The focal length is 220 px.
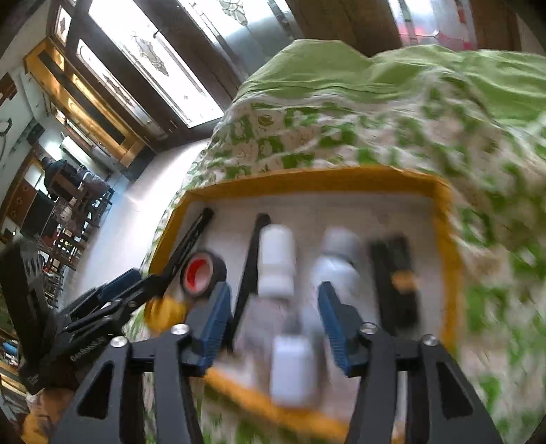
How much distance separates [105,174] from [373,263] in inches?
160.01

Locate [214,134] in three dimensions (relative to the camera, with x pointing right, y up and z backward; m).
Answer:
(-0.105, 0.157, -0.355)

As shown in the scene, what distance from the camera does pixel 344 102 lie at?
0.25 meters

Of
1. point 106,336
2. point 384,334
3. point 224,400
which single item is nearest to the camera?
point 384,334

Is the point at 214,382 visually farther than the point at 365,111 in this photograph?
No

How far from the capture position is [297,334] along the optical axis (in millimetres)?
137

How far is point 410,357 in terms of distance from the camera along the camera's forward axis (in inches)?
2.27

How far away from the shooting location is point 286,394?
0.352 ft

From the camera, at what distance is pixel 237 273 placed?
22.3 centimetres

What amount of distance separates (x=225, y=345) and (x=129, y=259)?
1661 mm

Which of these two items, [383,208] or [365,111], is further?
[365,111]

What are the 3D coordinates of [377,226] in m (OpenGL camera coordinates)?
(0.091, -0.003, -0.173)

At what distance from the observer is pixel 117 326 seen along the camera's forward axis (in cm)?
11.5

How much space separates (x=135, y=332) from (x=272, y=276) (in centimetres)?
23.5

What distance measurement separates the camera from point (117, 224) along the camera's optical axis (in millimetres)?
1951

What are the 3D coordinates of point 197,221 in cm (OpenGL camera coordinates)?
(-9.8, 0.1, -27.0)

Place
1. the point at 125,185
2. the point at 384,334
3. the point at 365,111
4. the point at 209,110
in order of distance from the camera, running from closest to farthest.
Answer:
the point at 384,334 → the point at 365,111 → the point at 209,110 → the point at 125,185

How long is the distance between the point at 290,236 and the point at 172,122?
2.06 meters

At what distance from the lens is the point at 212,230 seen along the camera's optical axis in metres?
0.27

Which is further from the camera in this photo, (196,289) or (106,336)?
(196,289)

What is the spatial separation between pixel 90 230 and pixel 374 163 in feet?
12.50

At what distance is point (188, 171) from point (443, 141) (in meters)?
0.41

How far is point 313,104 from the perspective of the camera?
254 mm
